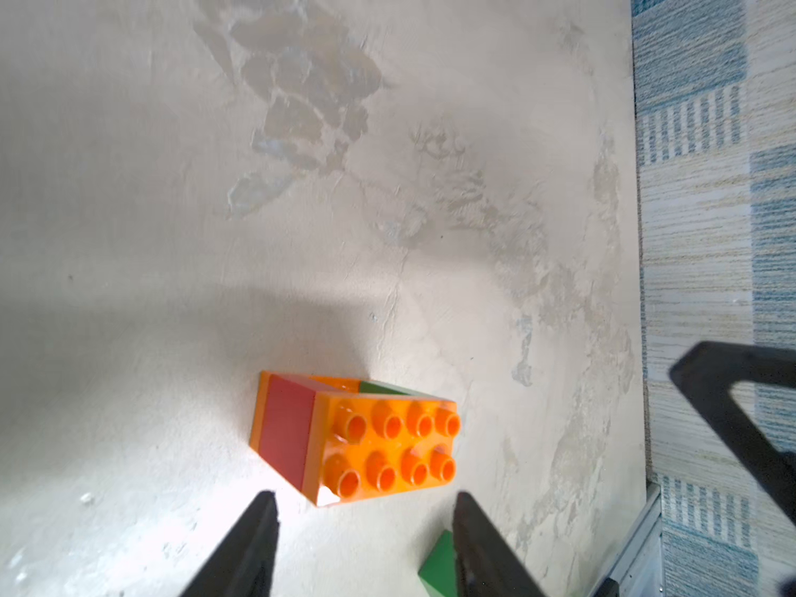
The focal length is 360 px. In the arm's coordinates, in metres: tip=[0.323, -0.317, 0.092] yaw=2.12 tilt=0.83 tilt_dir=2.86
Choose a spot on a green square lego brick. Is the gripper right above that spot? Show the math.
Green square lego brick: at (439, 567)
Going straight down, the gripper lands at: (325, 484)
Offset right in the picture ≈ 0.105 m
Offset up in the picture ≈ -0.084 m
Picture right, in the arm's axes = (cos(yaw), sin(yaw)) = (cos(2.12), sin(2.12)) = (-0.522, 0.853)
Picture up, in the arm's axes = (-sin(yaw), cos(yaw)) = (-0.853, -0.522)
Move = offset right * picture right + offset up * picture up = 0.105 * (-0.522, 0.853) + (-0.084) * (-0.853, -0.522) = (0.017, 0.133) m
New position = tip + move = (0.323, -0.317) + (0.017, 0.133) = (0.340, -0.184) m
Length of the move = sqrt(0.017^2 + 0.133^2) = 0.134 m
Lined up (within 0.02 m)? 0.134 >= 0.02, so no
